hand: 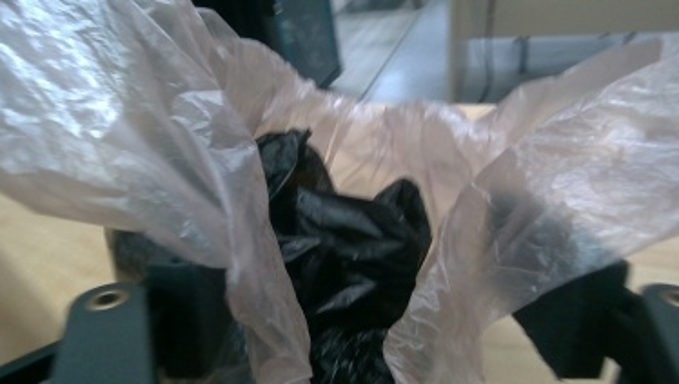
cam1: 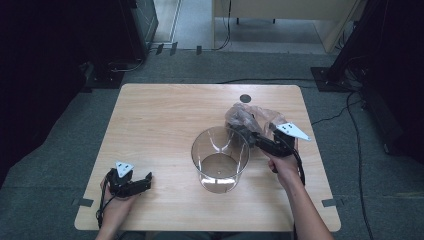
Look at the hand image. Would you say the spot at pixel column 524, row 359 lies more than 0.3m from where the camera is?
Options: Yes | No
No

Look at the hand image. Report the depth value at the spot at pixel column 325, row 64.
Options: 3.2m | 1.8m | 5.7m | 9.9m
1.8m

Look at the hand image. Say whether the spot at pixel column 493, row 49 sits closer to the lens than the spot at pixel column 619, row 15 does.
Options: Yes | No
No

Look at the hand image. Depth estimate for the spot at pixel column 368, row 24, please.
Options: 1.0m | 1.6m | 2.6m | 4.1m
2.6m

